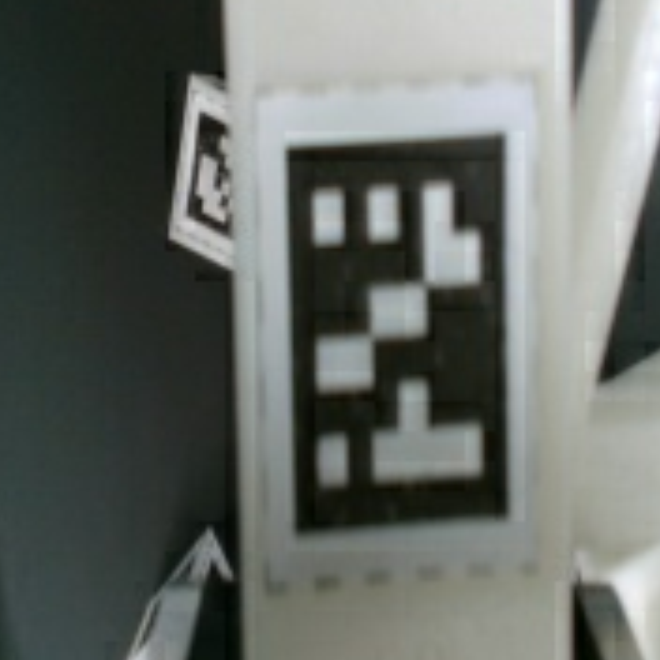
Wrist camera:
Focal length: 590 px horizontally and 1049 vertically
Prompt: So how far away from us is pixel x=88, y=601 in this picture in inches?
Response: 9.6 in

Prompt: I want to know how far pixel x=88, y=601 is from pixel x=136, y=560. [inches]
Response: 0.9 in

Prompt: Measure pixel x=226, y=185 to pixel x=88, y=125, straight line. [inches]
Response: 2.1 in

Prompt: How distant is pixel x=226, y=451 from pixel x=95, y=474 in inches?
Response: 2.0 in

